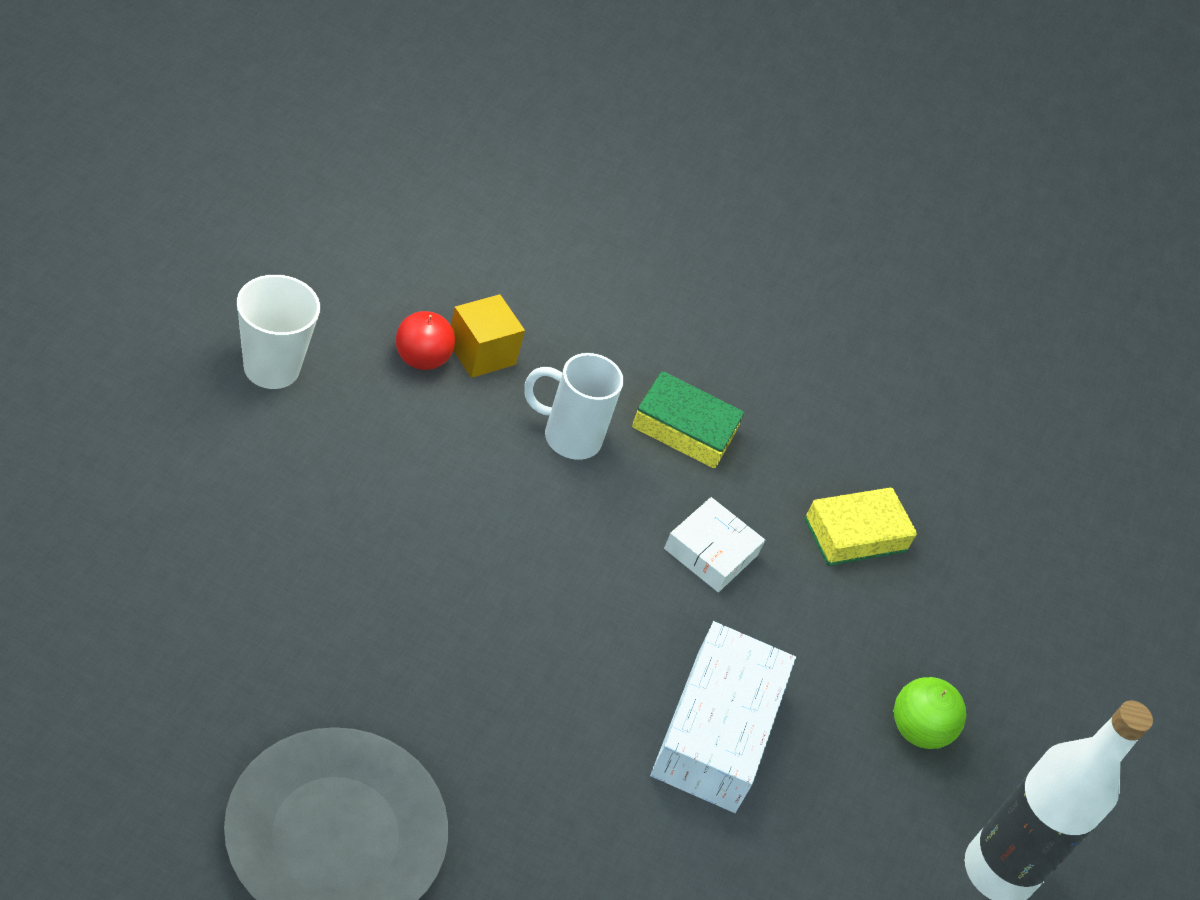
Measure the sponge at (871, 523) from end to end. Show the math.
Actual size ≈ 11.2 cm
Opposite edges: (812, 534), (908, 517)
Apparent size = sqrt((908 - 812)^2 + (534 - 517)^2) = 97 px
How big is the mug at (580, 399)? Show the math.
Actual size ≈ 9.5 cm
Opposite edges: (564, 367), (602, 443)
Apparent size = sqrt((602 - 564)^2 + (443 - 367)^2) = 85 px
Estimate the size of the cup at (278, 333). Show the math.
Actual size ≈ 12.4 cm
Opposite edges: (278, 275), (278, 388)
Apparent size = 388 - 275 = 113 px
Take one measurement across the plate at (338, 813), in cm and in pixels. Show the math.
Actual size ≈ 20.0 cm
Opposite edges: (226, 813), (446, 813)
Apparent size = 446 - 226 = 220 px
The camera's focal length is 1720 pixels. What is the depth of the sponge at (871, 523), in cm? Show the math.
Distance from the camera = focal length * actual size / apparent size = 1720 * 11.2 / 97 = 198.6 cm
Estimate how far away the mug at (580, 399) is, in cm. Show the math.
Distance from the camera = focal length * actual size / apparent size = 1720 * 9.5 / 85 = 192.2 cm
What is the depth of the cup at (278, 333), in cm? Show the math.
Distance from the camera = focal length * actual size / apparent size = 1720 * 12.4 / 113 = 188.7 cm
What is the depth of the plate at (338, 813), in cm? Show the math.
Distance from the camera = focal length * actual size / apparent size = 1720 * 20.0 / 220 = 156.4 cm
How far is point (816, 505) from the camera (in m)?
1.92
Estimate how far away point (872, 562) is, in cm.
192.9
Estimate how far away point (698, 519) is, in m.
1.87
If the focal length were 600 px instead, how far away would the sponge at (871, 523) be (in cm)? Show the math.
Distance from the camera = focal length * actual size / apparent size = 600 * 11.2 / 97 = 69.3 cm
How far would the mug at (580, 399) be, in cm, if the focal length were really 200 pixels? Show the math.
Distance from the camera = focal length * actual size / apparent size = 200 * 9.5 / 85 = 22.4 cm
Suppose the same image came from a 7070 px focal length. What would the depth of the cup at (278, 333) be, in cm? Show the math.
Distance from the camera = focal length * actual size / apparent size = 7070 * 12.4 / 113 = 775.8 cm
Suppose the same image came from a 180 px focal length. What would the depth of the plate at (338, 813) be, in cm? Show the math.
Distance from the camera = focal length * actual size / apparent size = 180 * 20.0 / 220 = 16.4 cm
